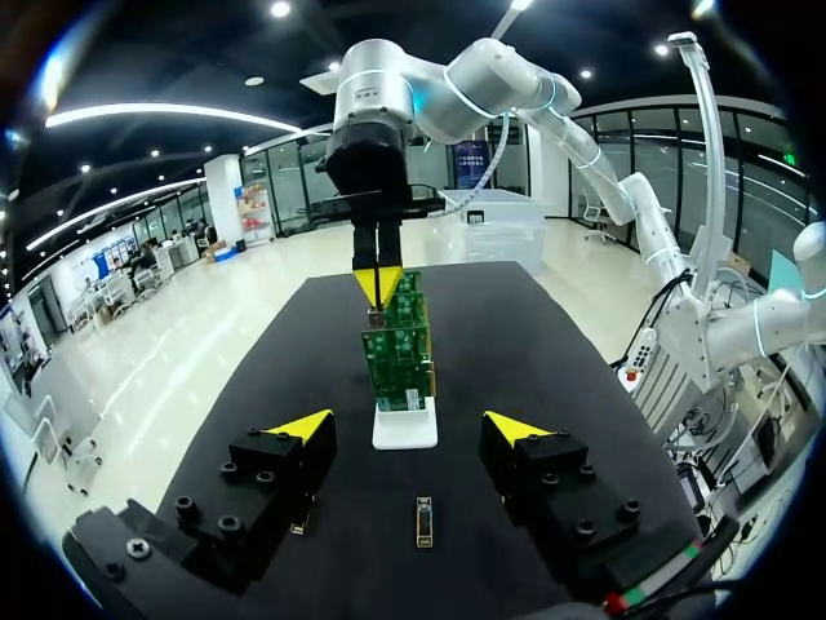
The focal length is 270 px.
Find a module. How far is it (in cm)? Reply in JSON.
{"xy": [396, 348], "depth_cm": 26.8}
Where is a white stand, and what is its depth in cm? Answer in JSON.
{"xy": [396, 429], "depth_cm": 32.3}
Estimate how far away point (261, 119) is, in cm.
303.9
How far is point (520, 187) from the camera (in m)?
4.867
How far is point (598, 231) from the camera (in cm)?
384.9
